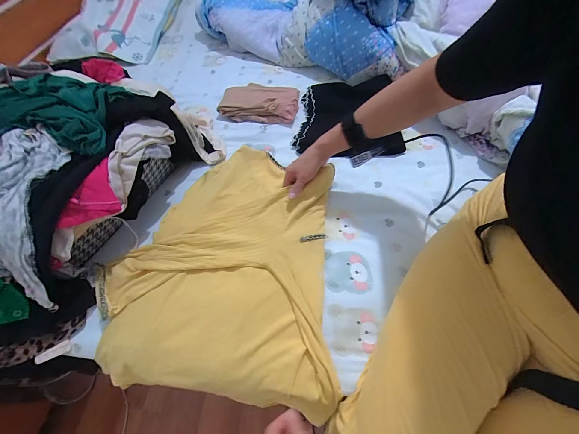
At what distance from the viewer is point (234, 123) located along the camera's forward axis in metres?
0.806

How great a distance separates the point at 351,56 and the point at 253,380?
0.870 metres

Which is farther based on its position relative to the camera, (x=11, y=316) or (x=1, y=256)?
(x=11, y=316)

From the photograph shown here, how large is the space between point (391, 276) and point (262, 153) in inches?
17.34

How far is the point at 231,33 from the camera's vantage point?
101.8 cm

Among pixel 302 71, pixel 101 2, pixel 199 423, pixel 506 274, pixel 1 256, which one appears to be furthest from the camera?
pixel 101 2

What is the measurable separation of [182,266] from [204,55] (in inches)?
37.91

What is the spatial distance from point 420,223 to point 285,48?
79.6 cm

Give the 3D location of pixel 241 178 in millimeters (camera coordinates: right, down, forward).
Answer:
(-121, -97, 637)

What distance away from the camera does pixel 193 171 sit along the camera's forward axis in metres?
0.698

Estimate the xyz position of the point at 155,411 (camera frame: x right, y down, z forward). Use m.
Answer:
(-0.415, 0.604, 0.782)

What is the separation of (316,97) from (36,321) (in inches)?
33.96

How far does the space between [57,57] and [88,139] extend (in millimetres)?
1028

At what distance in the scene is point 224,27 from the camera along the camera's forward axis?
39.75 inches

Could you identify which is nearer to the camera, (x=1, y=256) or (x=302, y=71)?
(x=1, y=256)

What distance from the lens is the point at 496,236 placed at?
1.179 feet

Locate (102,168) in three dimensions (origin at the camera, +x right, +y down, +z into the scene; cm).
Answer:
(-35.0, -9.0, 47.3)

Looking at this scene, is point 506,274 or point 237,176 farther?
point 237,176

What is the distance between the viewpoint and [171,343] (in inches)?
18.64

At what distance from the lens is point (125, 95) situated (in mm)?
548

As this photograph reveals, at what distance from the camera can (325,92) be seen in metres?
0.769

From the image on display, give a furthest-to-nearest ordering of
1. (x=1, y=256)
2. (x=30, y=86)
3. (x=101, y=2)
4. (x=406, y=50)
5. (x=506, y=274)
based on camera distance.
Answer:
(x=101, y=2), (x=406, y=50), (x=30, y=86), (x=1, y=256), (x=506, y=274)

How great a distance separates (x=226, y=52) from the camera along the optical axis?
106.6cm
